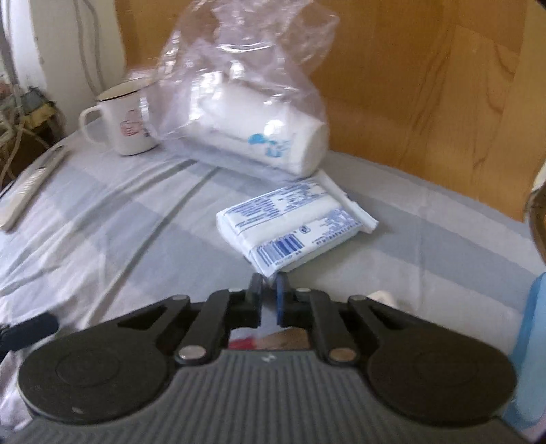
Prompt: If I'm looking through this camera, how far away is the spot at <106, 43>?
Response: approximately 16.0 inches

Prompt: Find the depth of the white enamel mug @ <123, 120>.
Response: approximately 11.4 inches

